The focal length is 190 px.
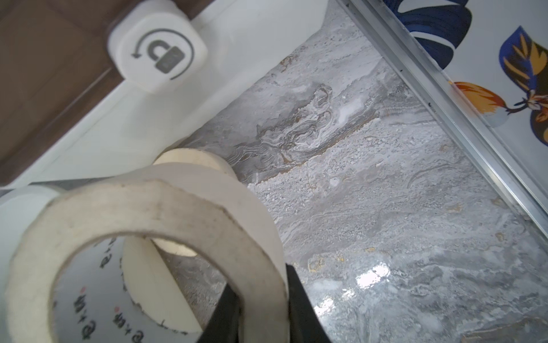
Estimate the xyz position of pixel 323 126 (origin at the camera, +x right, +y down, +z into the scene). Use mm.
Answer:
(72, -48, 236)

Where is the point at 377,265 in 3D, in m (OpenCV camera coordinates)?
(0.128, 0.104, 0.219)

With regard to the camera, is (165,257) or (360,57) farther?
(165,257)

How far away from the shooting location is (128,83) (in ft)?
0.43

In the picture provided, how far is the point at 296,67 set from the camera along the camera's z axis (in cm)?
24.4

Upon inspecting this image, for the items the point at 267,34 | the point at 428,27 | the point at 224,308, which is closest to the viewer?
the point at 224,308

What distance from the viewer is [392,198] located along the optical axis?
22.0 centimetres

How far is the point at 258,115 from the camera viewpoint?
249 mm

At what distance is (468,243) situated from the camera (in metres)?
0.20

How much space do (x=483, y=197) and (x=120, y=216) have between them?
0.32 meters

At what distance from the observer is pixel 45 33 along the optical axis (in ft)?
0.30

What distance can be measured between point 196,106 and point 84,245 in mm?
161

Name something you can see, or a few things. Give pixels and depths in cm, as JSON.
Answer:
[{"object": "held roll", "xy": [154, 213], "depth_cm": 6.4}]

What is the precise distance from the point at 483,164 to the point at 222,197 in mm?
288

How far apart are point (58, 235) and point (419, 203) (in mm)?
288

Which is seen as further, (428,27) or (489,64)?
(428,27)

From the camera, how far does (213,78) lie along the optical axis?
0.604 feet

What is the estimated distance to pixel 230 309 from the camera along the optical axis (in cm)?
6.7
